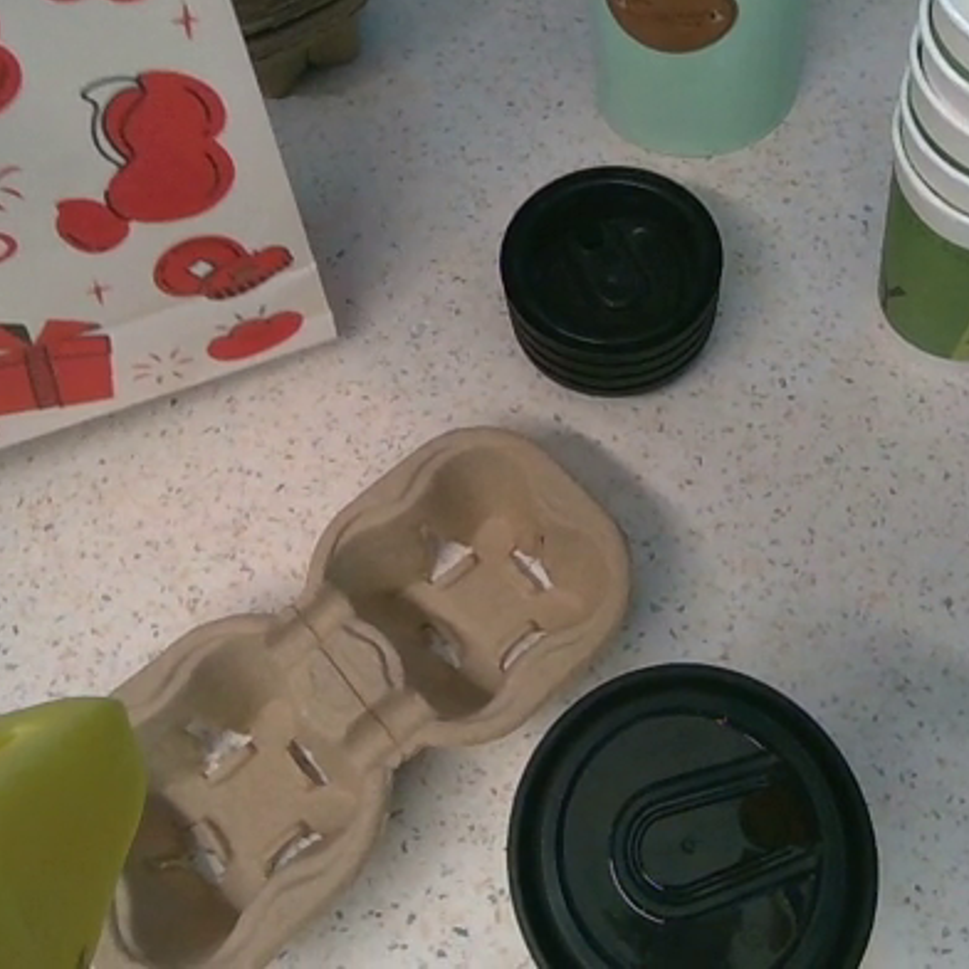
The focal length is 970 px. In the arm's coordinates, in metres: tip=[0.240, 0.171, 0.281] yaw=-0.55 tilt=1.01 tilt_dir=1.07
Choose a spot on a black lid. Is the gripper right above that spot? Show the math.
Black lid: at (690, 831)
Where the gripper would land: (643, 880)
Gap right in the picture ≈ 0.011 m
Gap up in the picture ≈ 0.010 m
Picture right, in the arm's axes = (cos(yaw), sin(yaw)) = (cos(-0.55), sin(-0.55)) = (0.853, -0.523)
Picture up, in the arm's axes = (-sin(yaw), cos(yaw)) = (0.523, 0.853)
Move = gap right × picture right + gap up × picture up = 0.011 × (0.853, -0.523) + 0.010 × (0.523, 0.853) = (0.015, 0.003) m
Goal = tip + move = (0.240, 0.171) + (0.015, 0.003) = (0.255, 0.174) m
Distance to move = √(0.015² + 0.003²) = 0.015 m
Lined up (within 0.02 m)? 0.015 < 0.02, so yes
